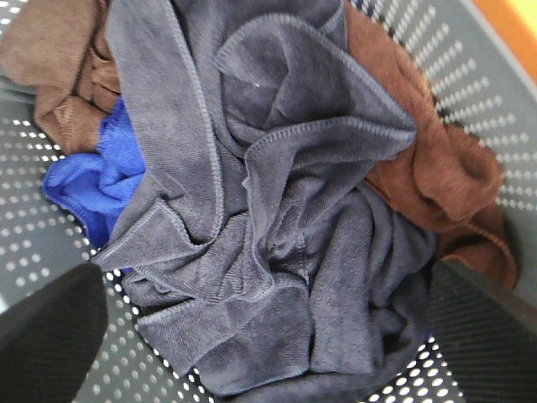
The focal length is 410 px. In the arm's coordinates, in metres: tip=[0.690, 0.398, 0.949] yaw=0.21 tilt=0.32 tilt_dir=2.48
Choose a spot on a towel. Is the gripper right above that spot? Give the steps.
Towel: pixel (277, 227)
Going straight down, the gripper lands at: (313, 201)
Offset right in the picture ≈ -0.022 m
Offset up in the picture ≈ -0.017 m
Picture right, in the arm's axes = (cos(yaw), sin(yaw)) = (cos(0.21), sin(0.21)) = (0.978, 0.208)
Picture up, in the arm's axes = (-sin(yaw), cos(yaw)) = (-0.208, 0.978)
Move = offset right × picture right + offset up × picture up = -0.022 × (0.978, 0.208) + (-0.017) × (-0.208, 0.978) = (-0.018, -0.021) m
Target = tip + move = (0.690, 0.398) + (-0.018, -0.021) = (0.672, 0.377) m
Length of the move = √((-0.018)² + (-0.021)²) = 0.028 m
Lined up (within 0.02 m)? 0.028 ≥ 0.02, so no
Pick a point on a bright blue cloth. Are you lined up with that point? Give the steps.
Bright blue cloth: pixel (93, 184)
Going straight down, the gripper lands at: (313, 201)
Offset right in the picture ≈ -0.154 m
Offset up in the picture ≈ 0.008 m
Picture right, in the arm's axes = (cos(yaw), sin(yaw)) = (cos(0.21), sin(0.21)) = (0.978, 0.208)
Picture up, in the arm's axes = (-sin(yaw), cos(yaw)) = (-0.208, 0.978)
Move = offset right × picture right + offset up × picture up = -0.154 × (0.978, 0.208) + 0.008 × (-0.208, 0.978) = (-0.152, -0.024) m
Target = tip + move = (0.690, 0.398) + (-0.152, -0.024) = (0.538, 0.374) m
Length of the move = √((-0.152)² + (-0.024)²) = 0.154 m
Lined up (within 0.02 m)? 0.154 ≥ 0.02, so no
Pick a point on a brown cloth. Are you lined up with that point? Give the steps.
Brown cloth: pixel (419, 159)
Going straight down, the gripper lands at: (313, 201)
Offset right in the picture ≈ 0.064 m
Offset up in the picture ≈ 0.032 m
Picture right, in the arm's axes = (cos(yaw), sin(yaw)) = (cos(0.21), sin(0.21)) = (0.978, 0.208)
Picture up, in the arm's axes = (-sin(yaw), cos(yaw)) = (-0.208, 0.978)
Move = offset right × picture right + offset up × picture up = 0.064 × (0.978, 0.208) + 0.032 × (-0.208, 0.978) = (0.056, 0.045) m
Target = tip + move = (0.690, 0.398) + (0.056, 0.045) = (0.746, 0.443) m
Length of the move = √(0.056² + 0.045²) = 0.072 m
Lined up (within 0.02 m)? 0.072 ≥ 0.02, so no
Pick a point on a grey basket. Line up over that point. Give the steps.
Grey basket: pixel (25, 236)
Going straight down, the gripper lands at: (313, 201)
Offset right in the picture ≈ -0.169 m
Offset up in the picture ≈ -0.019 m
Picture right, in the arm's axes = (cos(yaw), sin(yaw)) = (cos(0.21), sin(0.21)) = (0.978, 0.208)
Picture up, in the arm's axes = (-sin(yaw), cos(yaw)) = (-0.208, 0.978)
Move = offset right × picture right + offset up × picture up = -0.169 × (0.978, 0.208) + (-0.019) × (-0.208, 0.978) = (-0.161, -0.054) m
Target = tip + move = (0.690, 0.398) + (-0.161, -0.054) = (0.529, 0.344) m
Length of the move = √((-0.161)² + (-0.054)²) = 0.170 m
Lined up to begin with (within 0.02 m)? 0.170 ≥ 0.02, so no
